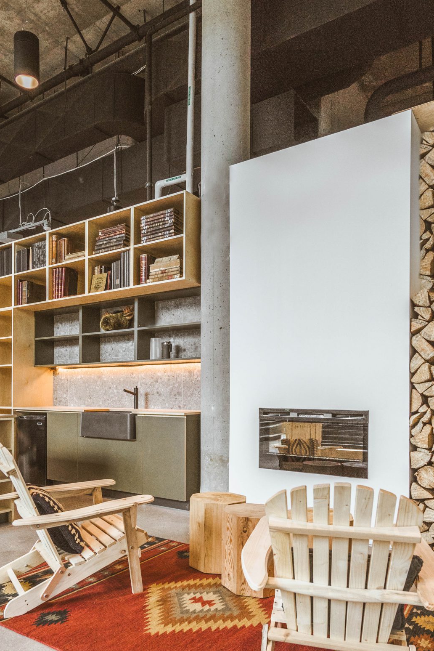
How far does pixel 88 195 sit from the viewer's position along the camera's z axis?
691 centimetres

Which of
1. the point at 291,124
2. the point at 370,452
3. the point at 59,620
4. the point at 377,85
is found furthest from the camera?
the point at 377,85

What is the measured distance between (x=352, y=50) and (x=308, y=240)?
2015 millimetres

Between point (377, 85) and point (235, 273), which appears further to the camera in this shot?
point (377, 85)

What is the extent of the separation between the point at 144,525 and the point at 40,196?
542 centimetres

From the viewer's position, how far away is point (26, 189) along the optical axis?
8008 mm

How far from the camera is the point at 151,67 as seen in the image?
5835mm

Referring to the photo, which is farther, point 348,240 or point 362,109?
point 362,109

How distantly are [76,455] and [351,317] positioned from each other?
348cm

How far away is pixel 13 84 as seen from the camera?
7330mm

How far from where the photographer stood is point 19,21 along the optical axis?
6.29m

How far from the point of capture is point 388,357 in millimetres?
3701

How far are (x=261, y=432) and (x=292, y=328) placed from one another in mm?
895

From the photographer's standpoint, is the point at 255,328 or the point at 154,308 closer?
the point at 255,328

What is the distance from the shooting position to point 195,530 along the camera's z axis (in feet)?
10.1

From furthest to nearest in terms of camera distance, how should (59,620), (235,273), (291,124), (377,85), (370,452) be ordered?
1. (377,85)
2. (291,124)
3. (235,273)
4. (370,452)
5. (59,620)

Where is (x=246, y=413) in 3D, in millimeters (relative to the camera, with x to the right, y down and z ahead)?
(246, 779, 4212)

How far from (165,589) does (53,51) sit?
6.75 metres

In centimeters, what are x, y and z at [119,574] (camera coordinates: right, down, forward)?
(-65, 166, 302)

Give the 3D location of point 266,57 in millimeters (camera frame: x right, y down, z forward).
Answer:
(432, -2468, 5116)

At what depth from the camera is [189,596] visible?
265cm

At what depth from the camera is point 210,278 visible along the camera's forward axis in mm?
4673

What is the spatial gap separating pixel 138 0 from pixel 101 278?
3174 mm
